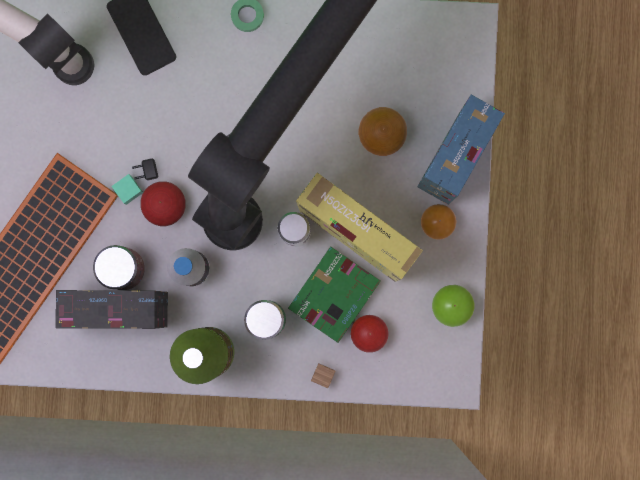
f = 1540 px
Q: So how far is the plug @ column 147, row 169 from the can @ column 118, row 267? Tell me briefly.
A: approx 0.2 meters
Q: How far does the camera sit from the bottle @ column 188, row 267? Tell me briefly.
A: The camera is 2.5 meters from the bottle @ column 188, row 267.
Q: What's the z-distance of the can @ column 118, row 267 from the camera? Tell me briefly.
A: That's 2.6 meters.
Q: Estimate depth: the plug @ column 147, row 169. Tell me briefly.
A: About 2.7 meters.
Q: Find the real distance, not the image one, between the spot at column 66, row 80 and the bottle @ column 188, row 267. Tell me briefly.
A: Approximately 0.4 meters.
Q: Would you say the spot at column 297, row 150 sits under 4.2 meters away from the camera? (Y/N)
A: Y
